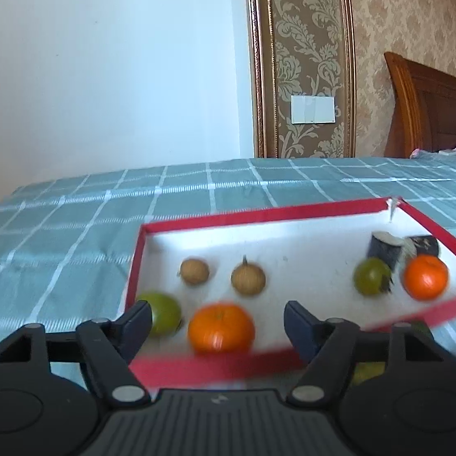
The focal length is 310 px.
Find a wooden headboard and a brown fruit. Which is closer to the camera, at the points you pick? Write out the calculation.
Wooden headboard: at (438, 111), depth ≈ 104.2 cm
Brown fruit: at (248, 278), depth ≈ 24.5 cm
Depths: 24.5 < 104.2
Closer to the camera: brown fruit
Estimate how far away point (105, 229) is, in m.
0.395
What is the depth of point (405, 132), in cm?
98.8
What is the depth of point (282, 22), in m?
0.746
